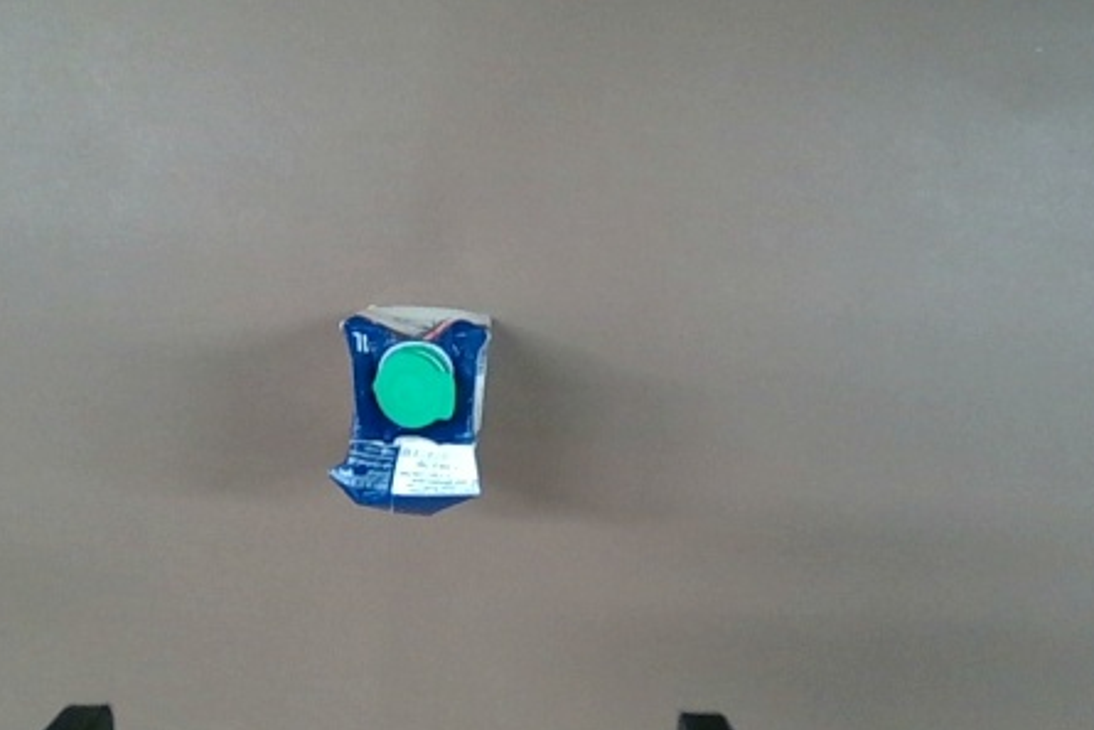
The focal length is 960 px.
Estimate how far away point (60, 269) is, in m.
0.57
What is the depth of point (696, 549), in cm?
58.9
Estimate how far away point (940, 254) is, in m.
0.57
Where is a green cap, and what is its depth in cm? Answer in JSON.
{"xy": [416, 379], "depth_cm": 37.8}
